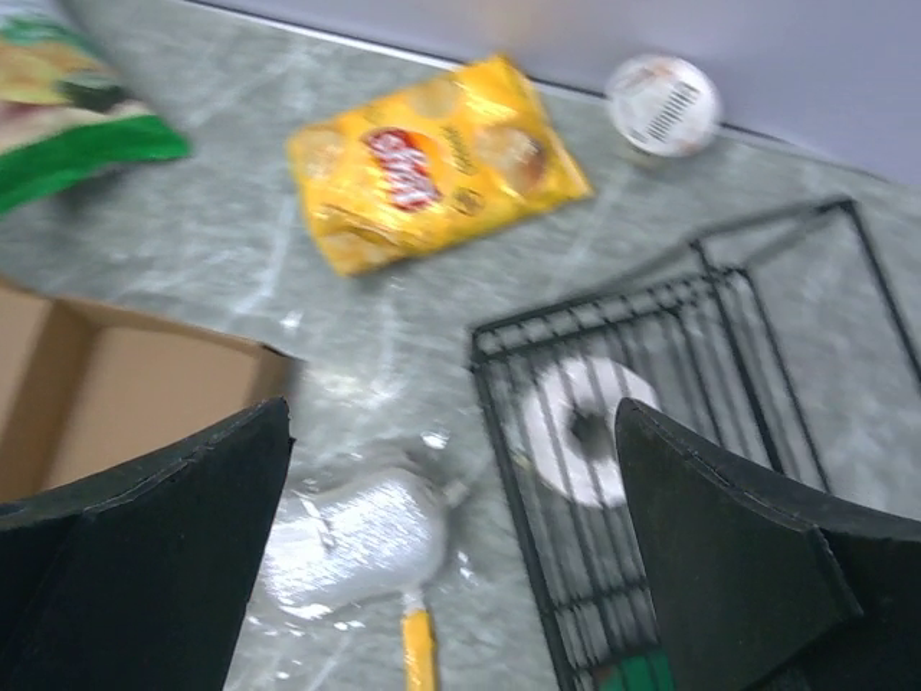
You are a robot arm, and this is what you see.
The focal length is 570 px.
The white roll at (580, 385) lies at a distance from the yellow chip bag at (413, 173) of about 25 centimeters.
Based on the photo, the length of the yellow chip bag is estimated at 24 centimeters.
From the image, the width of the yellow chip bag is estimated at 15 centimeters.
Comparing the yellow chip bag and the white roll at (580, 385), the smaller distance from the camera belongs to the white roll.
